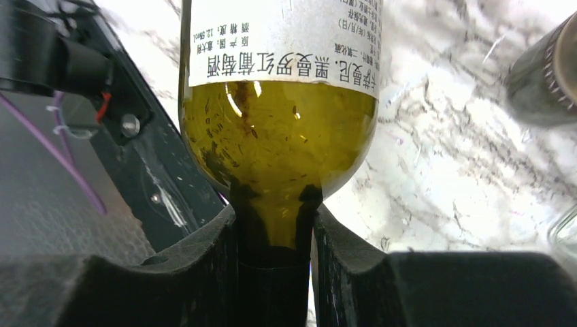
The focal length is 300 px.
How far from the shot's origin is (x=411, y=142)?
276mm

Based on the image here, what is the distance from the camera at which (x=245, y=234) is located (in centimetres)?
10.7

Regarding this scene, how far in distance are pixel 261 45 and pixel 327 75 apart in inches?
0.77

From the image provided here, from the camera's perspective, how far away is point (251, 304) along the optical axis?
0.108m

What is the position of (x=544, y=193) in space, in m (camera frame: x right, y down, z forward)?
(0.212, 0.024, 0.243)

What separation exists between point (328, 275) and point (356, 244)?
0.045 ft

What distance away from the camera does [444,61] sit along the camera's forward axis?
0.862 ft

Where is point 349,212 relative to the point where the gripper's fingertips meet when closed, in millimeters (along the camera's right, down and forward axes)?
(65, 28, 149)

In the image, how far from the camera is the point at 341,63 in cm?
8.3

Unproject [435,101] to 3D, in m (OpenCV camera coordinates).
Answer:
(0.132, -0.058, 0.267)

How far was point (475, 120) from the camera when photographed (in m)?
0.257

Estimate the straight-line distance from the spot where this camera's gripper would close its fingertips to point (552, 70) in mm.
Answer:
177

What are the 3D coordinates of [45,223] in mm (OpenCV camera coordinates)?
(-382, 90, 456)

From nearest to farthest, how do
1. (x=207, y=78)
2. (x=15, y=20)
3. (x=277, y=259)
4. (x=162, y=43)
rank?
1. (x=207, y=78)
2. (x=277, y=259)
3. (x=15, y=20)
4. (x=162, y=43)

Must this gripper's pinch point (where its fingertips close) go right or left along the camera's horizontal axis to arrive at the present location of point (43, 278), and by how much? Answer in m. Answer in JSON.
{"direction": "left", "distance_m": 0.022}

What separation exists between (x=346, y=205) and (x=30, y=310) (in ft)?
0.927

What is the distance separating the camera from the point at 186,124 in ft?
0.310

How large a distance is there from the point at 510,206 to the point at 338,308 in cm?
25.9

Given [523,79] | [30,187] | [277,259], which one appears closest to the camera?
[277,259]

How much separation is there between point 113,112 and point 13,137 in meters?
0.227

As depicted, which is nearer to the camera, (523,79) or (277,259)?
(277,259)

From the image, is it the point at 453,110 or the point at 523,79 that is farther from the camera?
the point at 453,110

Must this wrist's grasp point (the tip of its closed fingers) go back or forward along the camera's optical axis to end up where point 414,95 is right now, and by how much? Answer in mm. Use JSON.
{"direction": "forward", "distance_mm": 123}

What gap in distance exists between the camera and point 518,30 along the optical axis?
0.798 ft

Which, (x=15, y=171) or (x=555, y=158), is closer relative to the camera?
(x=555, y=158)

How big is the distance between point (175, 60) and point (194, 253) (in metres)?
0.341

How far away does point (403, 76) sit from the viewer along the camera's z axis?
27.5 cm
